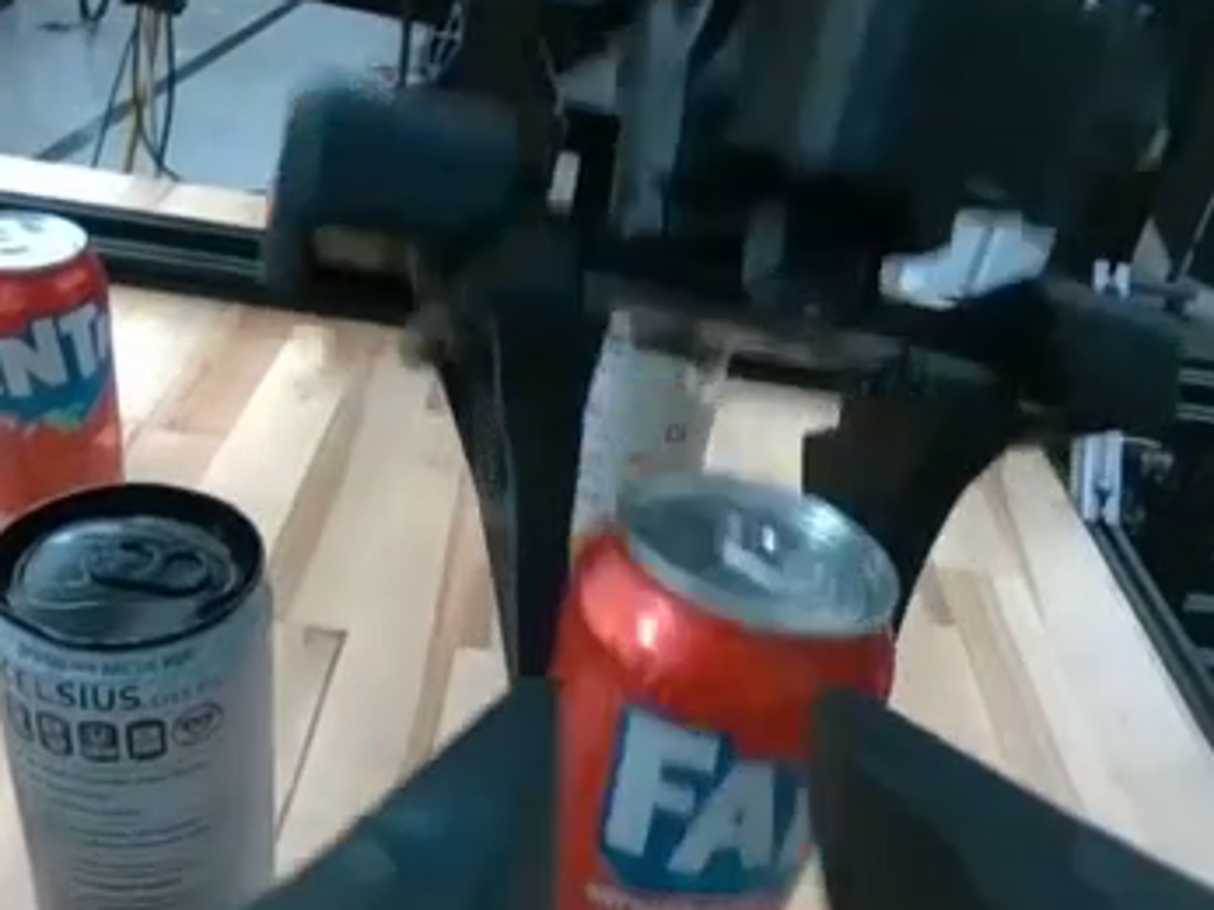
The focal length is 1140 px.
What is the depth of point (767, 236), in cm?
20.9
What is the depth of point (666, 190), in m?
0.210
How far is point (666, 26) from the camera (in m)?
0.221
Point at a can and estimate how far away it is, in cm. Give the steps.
Pixel: (127, 589)
Endpoints: (1, 721), (271, 721)
Size in pixels = 271 - 1 = 270 px
Actual size: about 5.2 cm
Distance = focal length * actual size / size in pixels = 1140 * 5.2 / 270 = 22.0 cm
